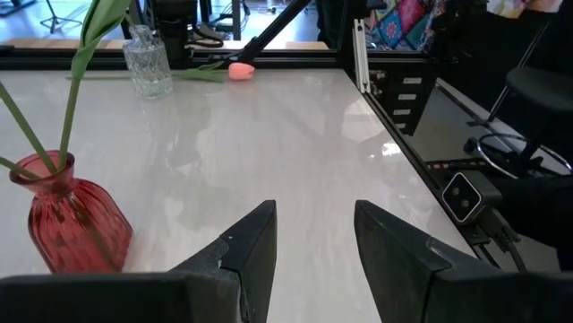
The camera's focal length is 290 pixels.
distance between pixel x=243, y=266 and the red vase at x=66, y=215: 22.4 cm
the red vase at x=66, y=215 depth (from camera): 21.7 cm
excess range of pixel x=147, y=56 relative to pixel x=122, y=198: 13.5 cm
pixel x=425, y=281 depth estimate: 6.1 cm
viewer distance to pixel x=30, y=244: 27.7 cm
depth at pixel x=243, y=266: 6.1 cm
